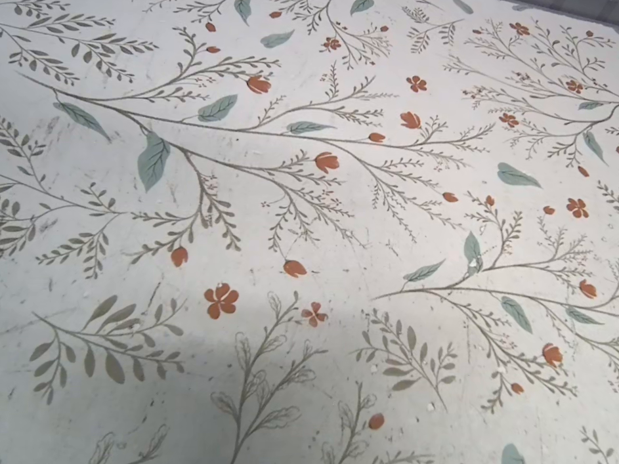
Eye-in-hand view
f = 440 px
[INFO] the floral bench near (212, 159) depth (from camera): 10.5 in
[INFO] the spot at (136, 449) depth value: 7.2 in
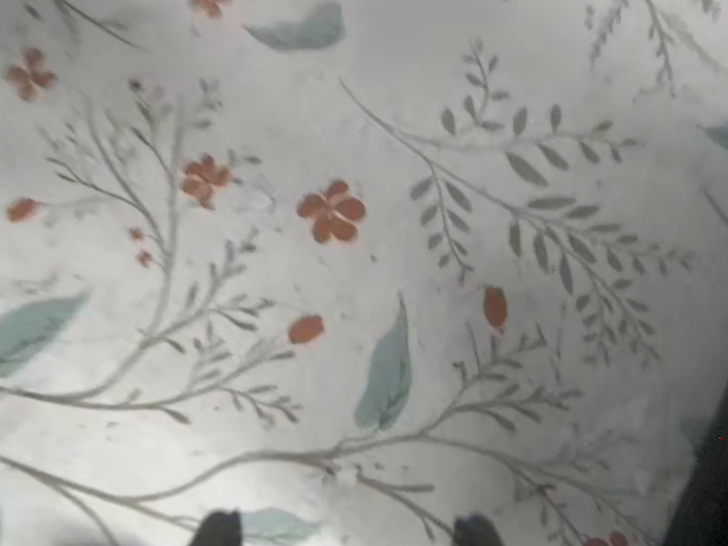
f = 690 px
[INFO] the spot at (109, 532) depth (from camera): 7.1 in
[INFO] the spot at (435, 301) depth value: 7.2 in
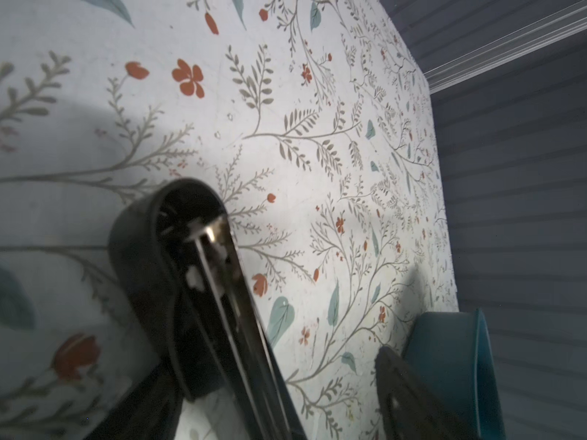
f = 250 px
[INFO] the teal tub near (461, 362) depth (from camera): 9.2 in
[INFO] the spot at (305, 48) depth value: 7.7 in
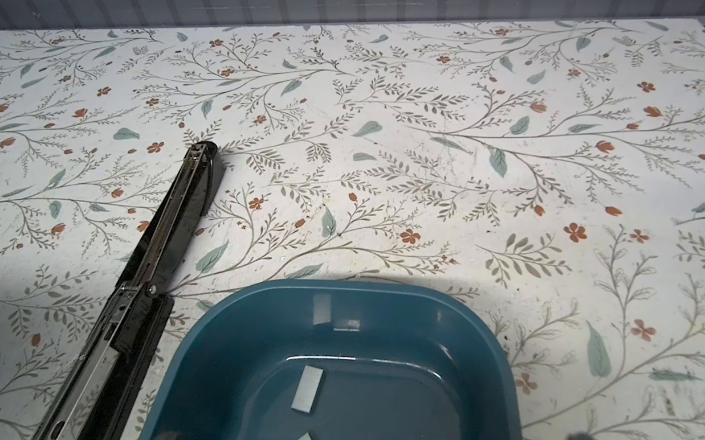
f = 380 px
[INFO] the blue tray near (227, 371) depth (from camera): 8.8 in
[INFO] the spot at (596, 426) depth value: 8.2 in
